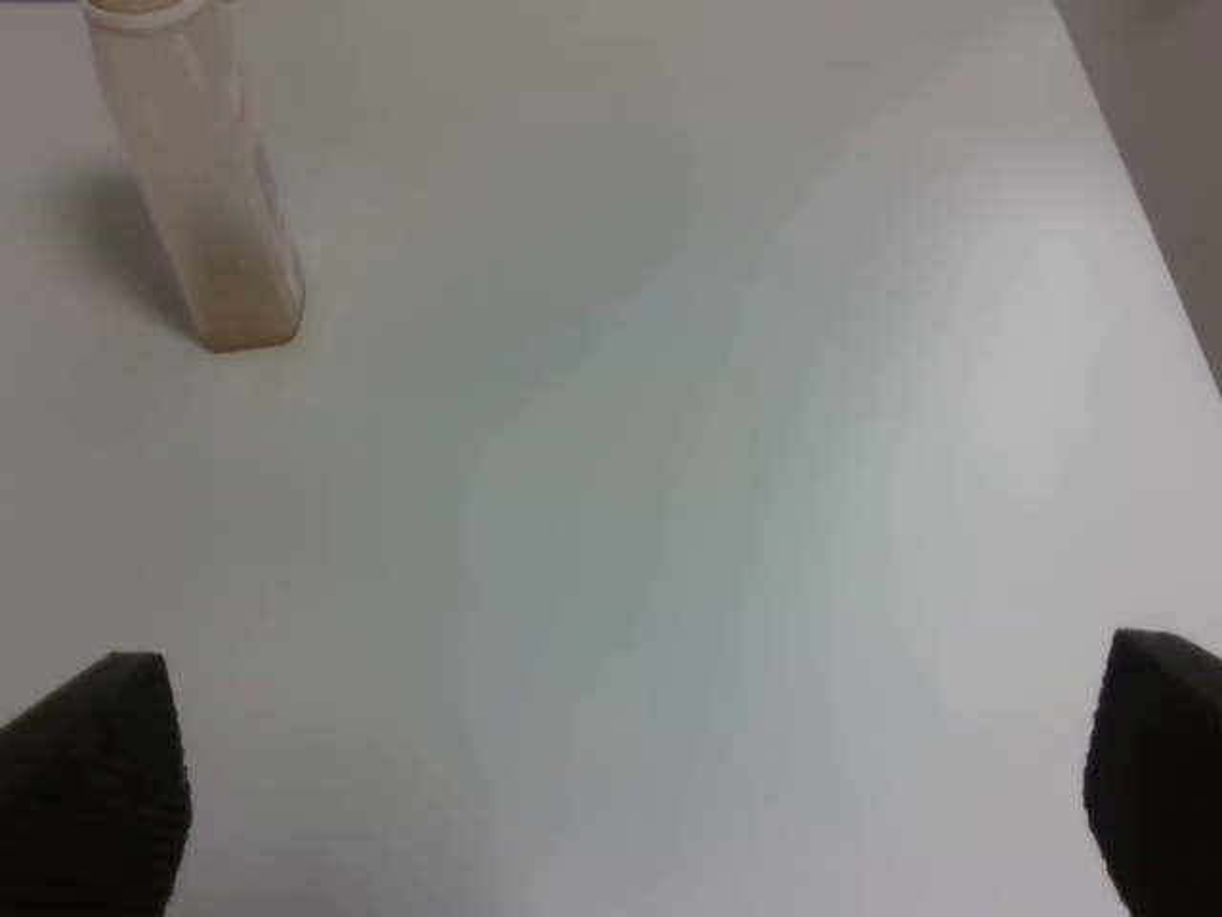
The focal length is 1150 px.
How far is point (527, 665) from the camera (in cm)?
37.2
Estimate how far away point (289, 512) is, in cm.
40.8
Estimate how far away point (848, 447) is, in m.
0.432
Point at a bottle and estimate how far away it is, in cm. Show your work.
Pixel: (163, 52)
Edge pixels: (139, 184), (263, 149)
Apparent size = sqrt((263 - 139)^2 + (184 - 149)^2) = 129 px
Actual size: about 4.3 cm
Depth = focal length * actual size / apparent size = 1150 * 4.3 / 129 = 38.3 cm
